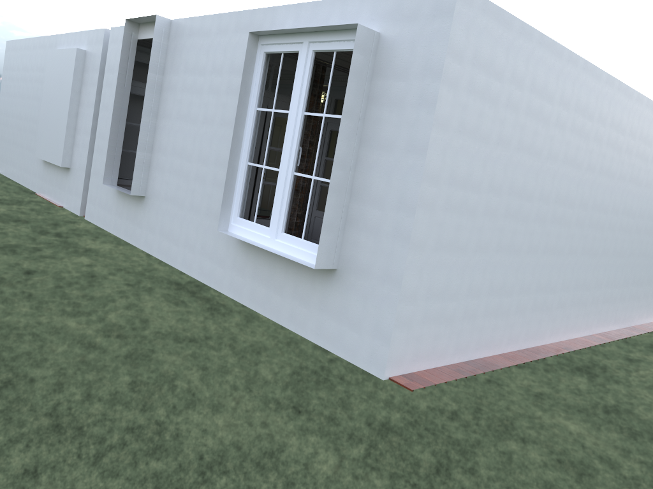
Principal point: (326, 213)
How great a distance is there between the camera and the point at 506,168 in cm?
498

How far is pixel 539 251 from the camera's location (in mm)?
5699

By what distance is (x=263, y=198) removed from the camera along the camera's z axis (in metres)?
6.95

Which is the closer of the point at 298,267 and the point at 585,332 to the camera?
the point at 298,267

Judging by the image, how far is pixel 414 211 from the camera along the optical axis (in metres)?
4.23

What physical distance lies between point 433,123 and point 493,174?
990mm

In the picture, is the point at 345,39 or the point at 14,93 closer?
the point at 345,39

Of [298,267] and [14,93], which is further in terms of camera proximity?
[14,93]

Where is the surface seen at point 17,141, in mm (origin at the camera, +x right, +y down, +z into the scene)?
(-6549, -1514, 11969)

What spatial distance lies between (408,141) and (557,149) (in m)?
2.05

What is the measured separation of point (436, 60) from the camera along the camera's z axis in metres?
4.18

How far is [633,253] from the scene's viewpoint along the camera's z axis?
7548 millimetres

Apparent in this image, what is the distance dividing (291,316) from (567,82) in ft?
11.3

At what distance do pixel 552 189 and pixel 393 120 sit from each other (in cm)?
216

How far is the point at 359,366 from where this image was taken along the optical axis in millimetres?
4535

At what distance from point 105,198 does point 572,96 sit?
646 cm

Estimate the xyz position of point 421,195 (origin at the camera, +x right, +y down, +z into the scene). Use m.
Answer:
(0.71, -0.13, 4.23)

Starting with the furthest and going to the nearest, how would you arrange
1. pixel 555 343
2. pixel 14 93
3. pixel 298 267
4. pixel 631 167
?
pixel 14 93 → pixel 631 167 → pixel 555 343 → pixel 298 267

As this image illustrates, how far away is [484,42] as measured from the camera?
4.40 metres

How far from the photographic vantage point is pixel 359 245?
4.62 metres

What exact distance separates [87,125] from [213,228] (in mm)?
4222

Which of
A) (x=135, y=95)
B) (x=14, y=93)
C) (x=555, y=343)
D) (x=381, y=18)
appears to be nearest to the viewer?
(x=381, y=18)

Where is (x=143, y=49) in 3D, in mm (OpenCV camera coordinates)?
(-2842, -2541, 8753)
